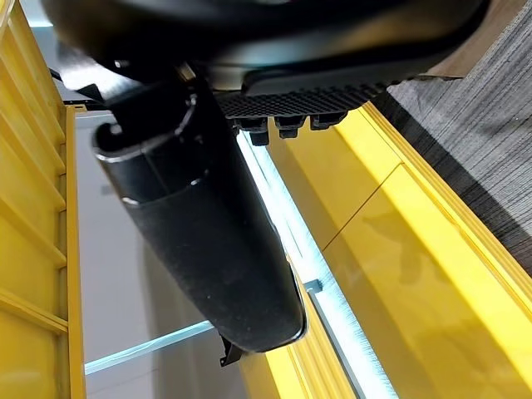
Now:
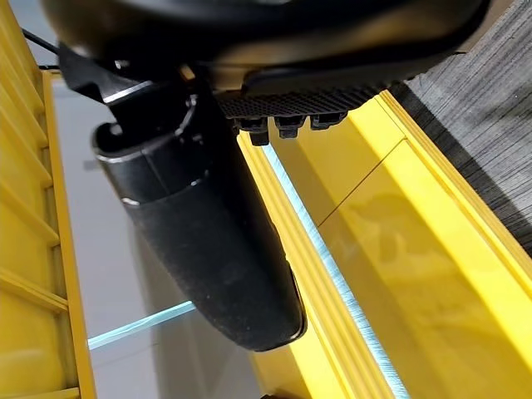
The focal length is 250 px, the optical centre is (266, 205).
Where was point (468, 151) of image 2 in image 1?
[472, 175]
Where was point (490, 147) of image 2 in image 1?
[494, 170]
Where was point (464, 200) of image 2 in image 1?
[465, 226]
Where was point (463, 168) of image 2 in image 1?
[468, 192]
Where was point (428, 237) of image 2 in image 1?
[431, 264]
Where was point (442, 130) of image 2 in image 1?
[444, 154]
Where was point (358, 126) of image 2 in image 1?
[356, 151]
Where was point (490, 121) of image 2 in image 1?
[493, 144]
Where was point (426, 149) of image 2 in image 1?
[424, 173]
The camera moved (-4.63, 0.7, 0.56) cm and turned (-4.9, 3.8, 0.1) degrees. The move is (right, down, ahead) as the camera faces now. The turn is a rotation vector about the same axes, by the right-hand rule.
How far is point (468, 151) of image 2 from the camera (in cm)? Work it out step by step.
Match in image 1: (472, 175)
Lens distortion: small
Corrected for the turn = (472, 175) rotated by (4.9, -3.8, -0.1) degrees = (448, 155)
Disparity in x = 448 - 468 = -20 px
Pixels from centre = 448 - 266 = 182 px
Depth = (focal length * move right - pixels from centre * move ahead) / disparity = (250 * (-4.63) - 182 * 0.56) / (-20) = (-1157.5 - 101.92) / (-20) = -1259.42 / (-20) = 63.0 cm
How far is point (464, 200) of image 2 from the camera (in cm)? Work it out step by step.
Match in image 1: (465, 226)
Lens distortion: small
Corrected for the turn = (465, 226) rotated by (4.9, -3.8, -0.1) degrees = (439, 204)
Disparity in x = 439 - 464 = -25 px
Pixels from centre = 439 - 266 = 173 px
Depth = (focal length * move right - pixels from centre * move ahead) / disparity = (250 * (-4.63) - 173 * 0.56) / (-25) = (-1157.5 - 96.88) / (-25) = -1254.38 / (-25) = 50.2 cm
